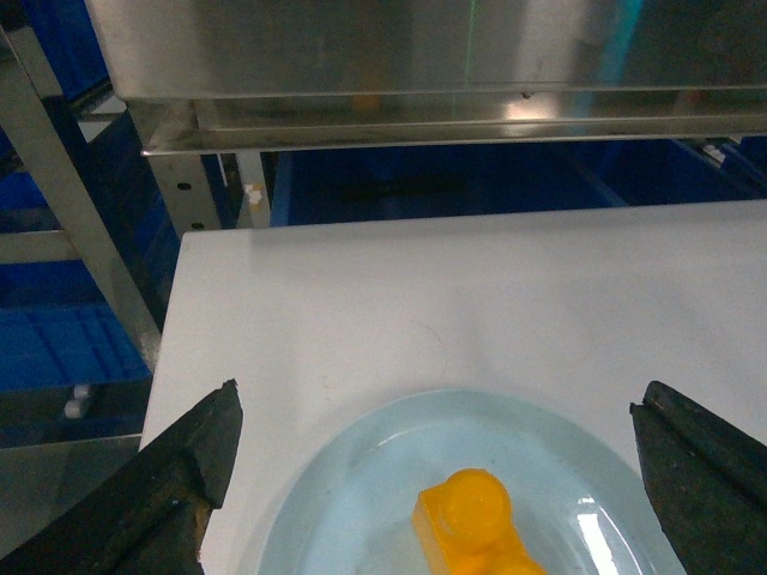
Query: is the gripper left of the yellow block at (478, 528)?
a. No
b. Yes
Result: b
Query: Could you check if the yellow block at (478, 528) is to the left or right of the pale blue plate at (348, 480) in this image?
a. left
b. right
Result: b
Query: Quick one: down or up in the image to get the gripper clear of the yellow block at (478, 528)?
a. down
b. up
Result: b
